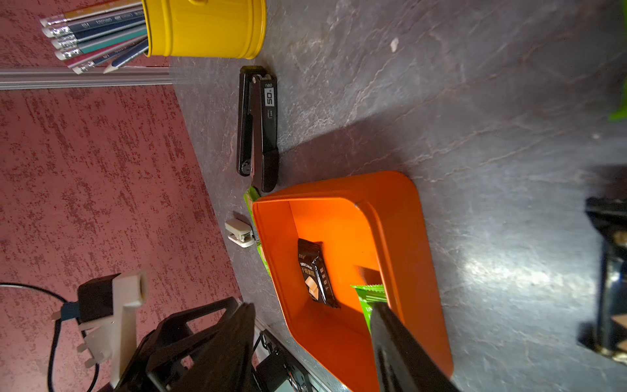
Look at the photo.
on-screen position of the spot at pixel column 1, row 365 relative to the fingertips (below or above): below
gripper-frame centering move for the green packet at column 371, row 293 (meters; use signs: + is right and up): [+0.059, -0.092]
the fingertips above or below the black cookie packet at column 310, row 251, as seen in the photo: below
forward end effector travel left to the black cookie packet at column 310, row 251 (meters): 0.166
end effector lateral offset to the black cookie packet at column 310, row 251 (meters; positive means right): -0.001
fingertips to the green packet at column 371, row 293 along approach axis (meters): 0.090
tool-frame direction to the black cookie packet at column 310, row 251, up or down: down
